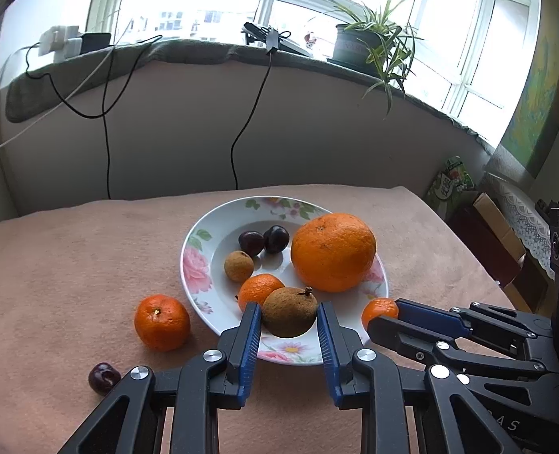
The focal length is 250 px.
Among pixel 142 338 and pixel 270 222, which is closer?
pixel 142 338

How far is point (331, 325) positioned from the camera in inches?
3.76

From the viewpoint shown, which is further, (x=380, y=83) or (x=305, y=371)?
(x=380, y=83)

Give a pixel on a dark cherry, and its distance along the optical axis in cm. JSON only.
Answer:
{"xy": [103, 378], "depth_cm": 10.5}

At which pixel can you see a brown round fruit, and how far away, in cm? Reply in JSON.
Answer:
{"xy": [290, 320], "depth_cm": 11.1}

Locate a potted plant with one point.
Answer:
[368,40]

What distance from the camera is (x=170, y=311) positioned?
14.7cm

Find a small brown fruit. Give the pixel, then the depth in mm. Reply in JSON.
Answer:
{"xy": [238, 266], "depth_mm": 196}

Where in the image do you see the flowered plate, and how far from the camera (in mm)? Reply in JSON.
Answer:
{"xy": [190, 268], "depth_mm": 179}

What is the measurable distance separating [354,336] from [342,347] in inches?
0.43

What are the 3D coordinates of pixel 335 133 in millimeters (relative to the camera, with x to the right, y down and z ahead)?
(116, -199, 483)

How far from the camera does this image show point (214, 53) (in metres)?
0.31

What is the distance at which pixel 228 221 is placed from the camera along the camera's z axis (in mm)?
236

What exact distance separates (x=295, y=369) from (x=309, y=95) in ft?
1.42

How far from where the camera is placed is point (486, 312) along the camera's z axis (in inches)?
4.77

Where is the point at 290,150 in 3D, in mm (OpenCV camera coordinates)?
(20, -151, 468)

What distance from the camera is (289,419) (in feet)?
0.41

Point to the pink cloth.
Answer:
(74,268)

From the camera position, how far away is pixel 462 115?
1472 mm

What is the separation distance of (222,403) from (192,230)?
0.533 feet

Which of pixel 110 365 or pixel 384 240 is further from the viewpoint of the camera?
pixel 384 240

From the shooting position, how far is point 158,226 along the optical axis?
0.802 ft

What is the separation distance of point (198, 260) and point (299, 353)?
0.351 feet
